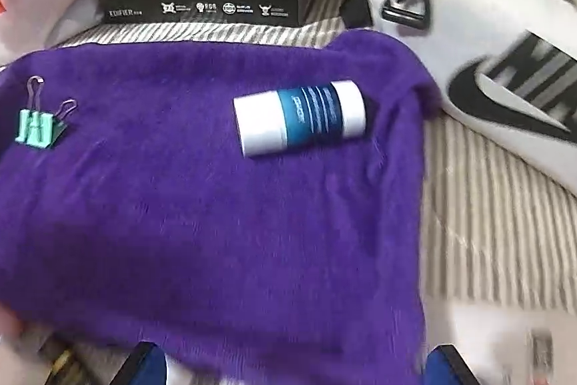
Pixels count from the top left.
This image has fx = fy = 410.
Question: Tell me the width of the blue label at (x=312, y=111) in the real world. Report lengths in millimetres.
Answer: 34

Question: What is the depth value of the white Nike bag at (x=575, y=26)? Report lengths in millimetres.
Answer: 168

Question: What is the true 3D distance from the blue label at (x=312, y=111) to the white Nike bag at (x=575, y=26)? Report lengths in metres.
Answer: 0.166

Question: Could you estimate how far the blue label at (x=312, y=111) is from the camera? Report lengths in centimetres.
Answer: 23.0

